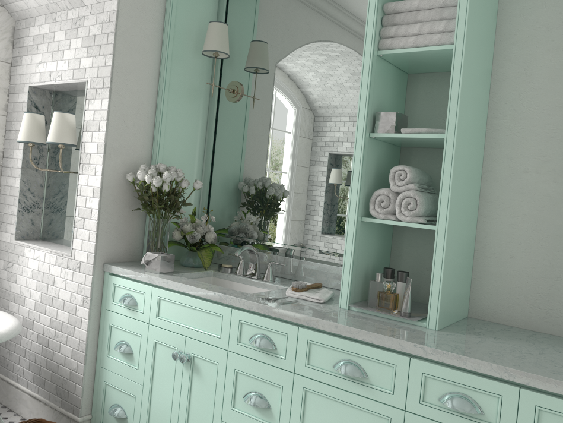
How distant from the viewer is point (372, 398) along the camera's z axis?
2.17 m

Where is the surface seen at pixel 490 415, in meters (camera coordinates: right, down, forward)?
(0.75, 0.73, 1.90)

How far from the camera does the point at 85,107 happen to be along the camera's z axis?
3.29m

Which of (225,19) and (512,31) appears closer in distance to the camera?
(512,31)

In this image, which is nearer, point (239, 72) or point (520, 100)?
point (520, 100)

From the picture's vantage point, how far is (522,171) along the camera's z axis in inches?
99.1

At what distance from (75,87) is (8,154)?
768 millimetres

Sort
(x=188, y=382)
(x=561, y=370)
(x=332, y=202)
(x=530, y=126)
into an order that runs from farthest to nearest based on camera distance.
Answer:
(x=332, y=202) > (x=188, y=382) > (x=530, y=126) > (x=561, y=370)

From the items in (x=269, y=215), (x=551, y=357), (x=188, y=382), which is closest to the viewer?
(x=551, y=357)

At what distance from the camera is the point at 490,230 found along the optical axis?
103 inches

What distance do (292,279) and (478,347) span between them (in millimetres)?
1397

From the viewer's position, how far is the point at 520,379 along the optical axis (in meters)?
1.84

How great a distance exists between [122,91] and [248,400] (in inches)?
77.1

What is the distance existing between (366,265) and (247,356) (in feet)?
2.44

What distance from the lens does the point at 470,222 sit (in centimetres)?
255

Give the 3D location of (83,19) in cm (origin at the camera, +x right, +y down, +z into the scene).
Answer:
(-126, -122, 333)

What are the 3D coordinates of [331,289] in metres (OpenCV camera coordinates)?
(0.29, 0.45, 3.10)

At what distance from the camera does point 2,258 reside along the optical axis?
3837 millimetres

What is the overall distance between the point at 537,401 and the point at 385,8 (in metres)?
1.83

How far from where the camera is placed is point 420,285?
9.22ft

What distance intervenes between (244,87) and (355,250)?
5.14 ft

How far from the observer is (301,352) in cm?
238

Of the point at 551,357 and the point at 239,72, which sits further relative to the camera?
the point at 239,72
